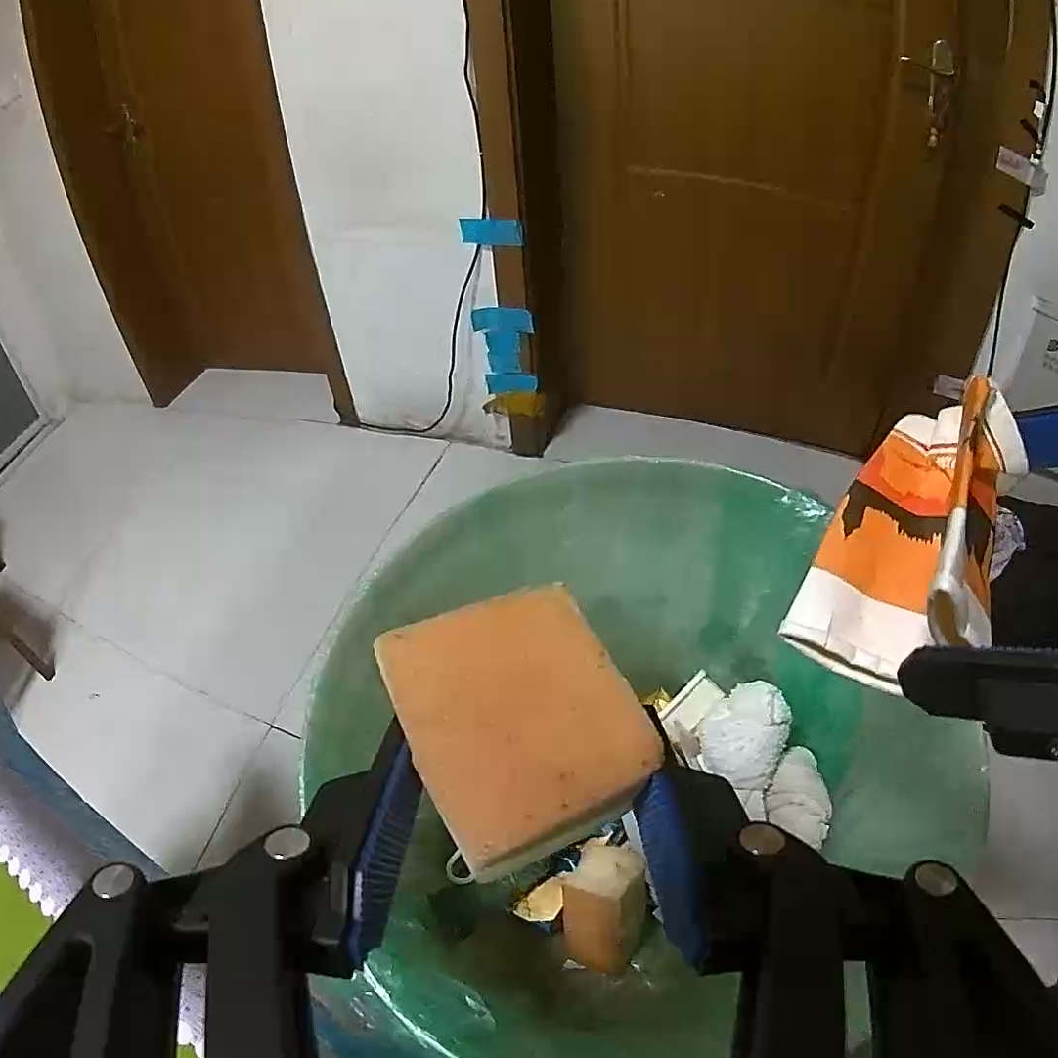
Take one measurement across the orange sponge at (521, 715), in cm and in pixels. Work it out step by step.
Actual span ≈ 4.2 cm
Opposite edges: (417, 768), (616, 669)
Apparent span = √((616 - 417)² + (768 - 669)²) = 222 px
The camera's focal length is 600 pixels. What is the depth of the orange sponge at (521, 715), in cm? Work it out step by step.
Distance = focal length · actual span / apparent span = 600 · 4.2 / 222 = 11.4 cm
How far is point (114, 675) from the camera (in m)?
1.104
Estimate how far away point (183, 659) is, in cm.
112.6
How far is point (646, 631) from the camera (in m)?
0.327
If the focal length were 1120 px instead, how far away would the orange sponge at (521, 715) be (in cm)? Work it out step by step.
Distance = focal length · actual span / apparent span = 1120 · 4.2 / 222 = 21.2 cm
